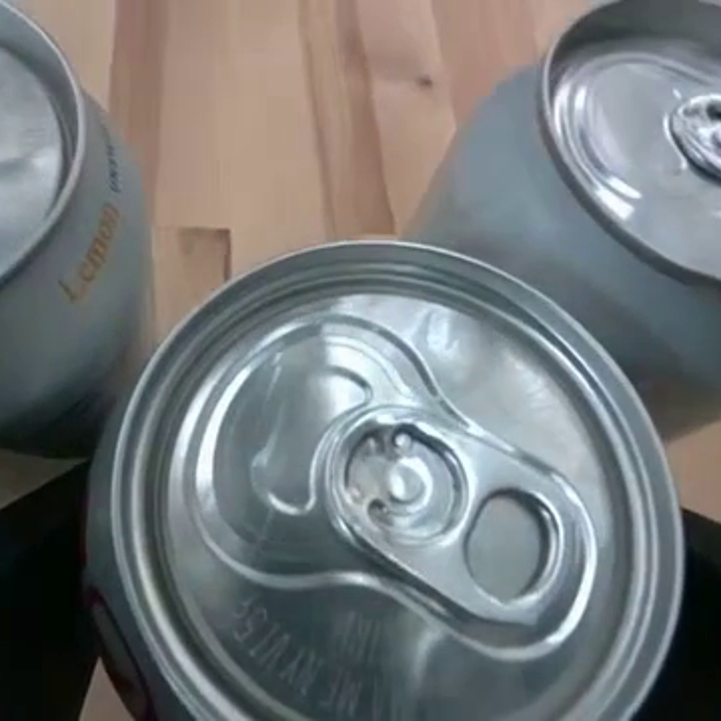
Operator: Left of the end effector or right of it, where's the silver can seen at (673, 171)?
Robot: right
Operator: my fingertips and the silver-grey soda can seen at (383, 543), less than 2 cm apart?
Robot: No.
